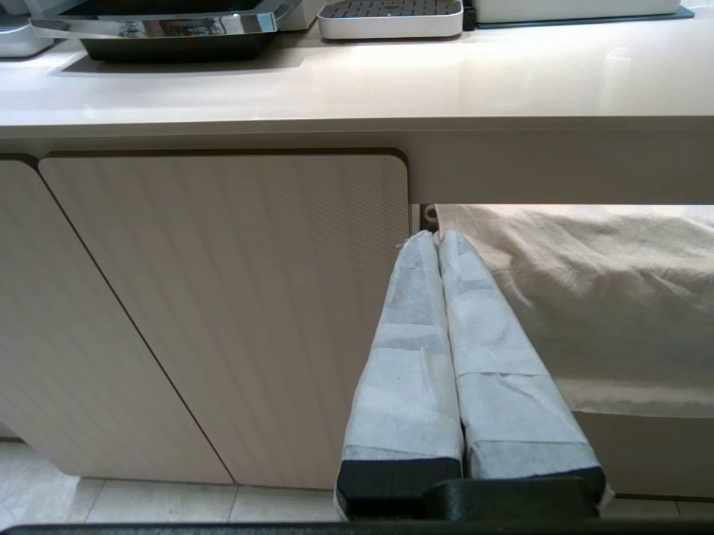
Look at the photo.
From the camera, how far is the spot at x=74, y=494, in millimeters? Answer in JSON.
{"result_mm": 1188}
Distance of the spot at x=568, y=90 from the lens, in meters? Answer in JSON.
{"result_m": 0.483}
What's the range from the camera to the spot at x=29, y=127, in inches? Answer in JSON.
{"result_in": 20.8}
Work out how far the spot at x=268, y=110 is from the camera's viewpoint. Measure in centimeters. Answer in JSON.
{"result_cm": 50.1}
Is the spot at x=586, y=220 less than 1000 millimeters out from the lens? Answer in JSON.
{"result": true}
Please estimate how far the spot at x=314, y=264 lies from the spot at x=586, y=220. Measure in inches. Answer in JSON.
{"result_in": 18.4}
